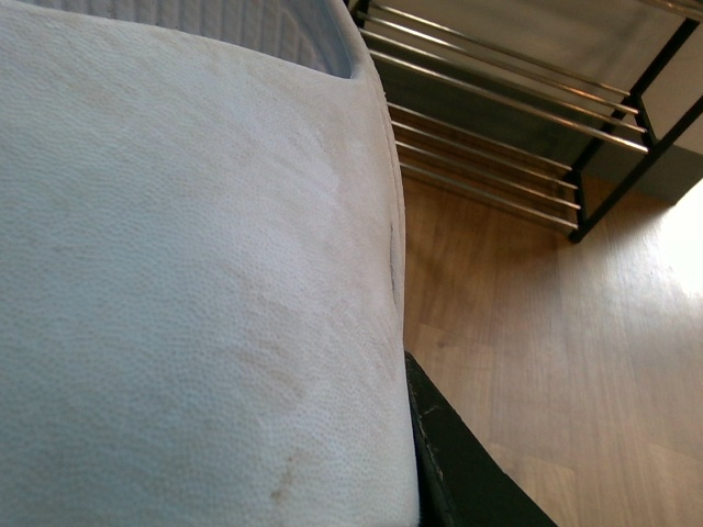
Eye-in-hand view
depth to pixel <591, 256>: 0.784 m
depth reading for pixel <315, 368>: 0.061 m
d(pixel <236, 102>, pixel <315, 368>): 0.042 m
